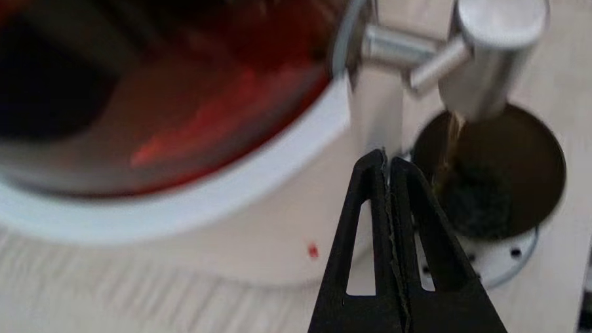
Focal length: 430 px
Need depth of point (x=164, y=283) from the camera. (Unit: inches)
15.7 inches
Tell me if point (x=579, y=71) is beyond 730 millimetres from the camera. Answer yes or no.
No
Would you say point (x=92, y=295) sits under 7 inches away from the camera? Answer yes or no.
No
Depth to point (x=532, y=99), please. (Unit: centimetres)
36.5 centimetres
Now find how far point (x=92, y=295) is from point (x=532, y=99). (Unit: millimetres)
439 millimetres
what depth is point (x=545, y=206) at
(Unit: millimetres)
198 millimetres
